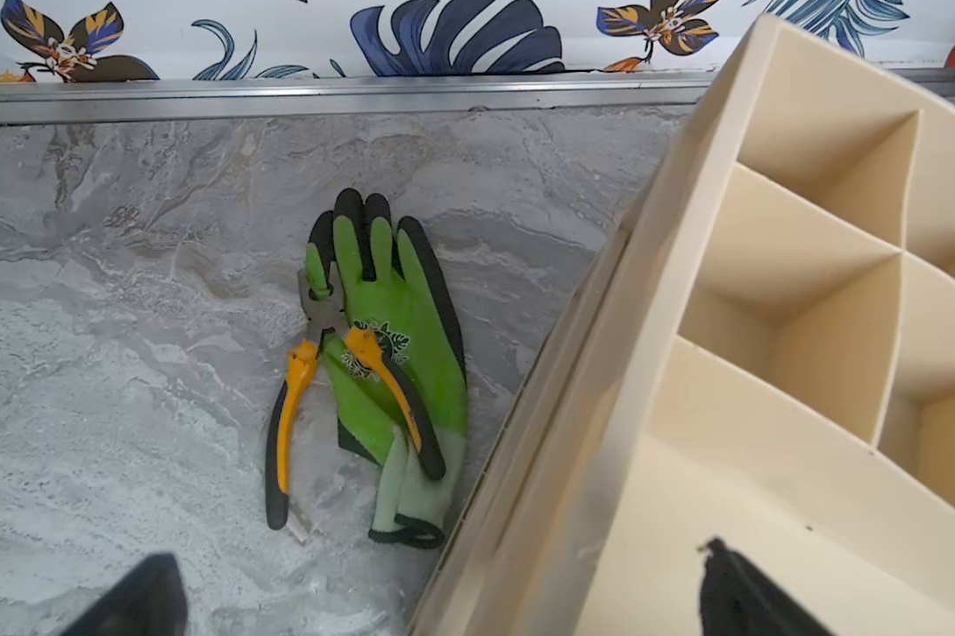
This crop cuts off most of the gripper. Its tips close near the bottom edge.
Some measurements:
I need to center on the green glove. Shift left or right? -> left
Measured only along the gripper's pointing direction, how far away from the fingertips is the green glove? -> 295 millimetres
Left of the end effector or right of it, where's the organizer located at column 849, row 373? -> right
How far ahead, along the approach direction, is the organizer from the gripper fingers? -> 56 millimetres
